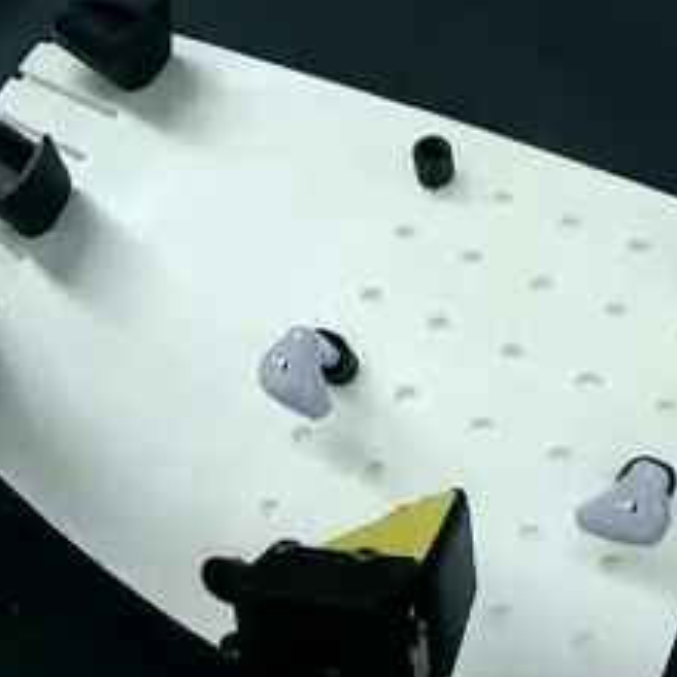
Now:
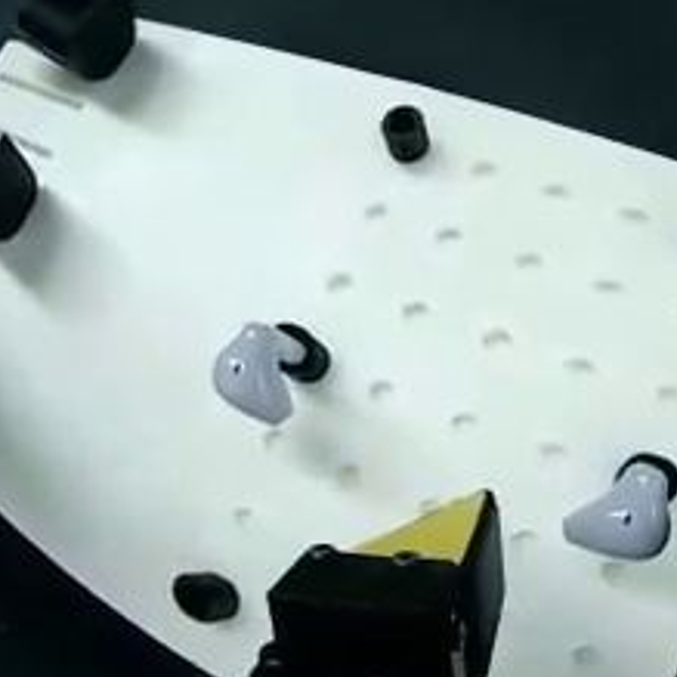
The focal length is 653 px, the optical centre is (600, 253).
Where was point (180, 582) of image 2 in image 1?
[210, 566]
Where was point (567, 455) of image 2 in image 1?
[573, 458]
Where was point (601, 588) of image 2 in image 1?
[598, 580]
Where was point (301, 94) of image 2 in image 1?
[333, 118]
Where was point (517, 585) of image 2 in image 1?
[526, 575]
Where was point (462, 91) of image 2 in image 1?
[484, 124]
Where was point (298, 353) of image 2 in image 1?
[333, 357]
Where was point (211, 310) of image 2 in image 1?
[247, 315]
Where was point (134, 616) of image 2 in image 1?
[157, 600]
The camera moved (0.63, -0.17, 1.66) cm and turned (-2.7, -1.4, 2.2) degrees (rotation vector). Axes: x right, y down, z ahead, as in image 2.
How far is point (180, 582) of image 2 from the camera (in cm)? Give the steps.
In image 1: (210, 566)
Lens distortion: too large to triangulate
Estimated depth ~ 10.3 cm
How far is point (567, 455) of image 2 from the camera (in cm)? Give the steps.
In image 1: (573, 458)
Lens distortion: too large to triangulate
Estimated depth ~ 13.4 cm
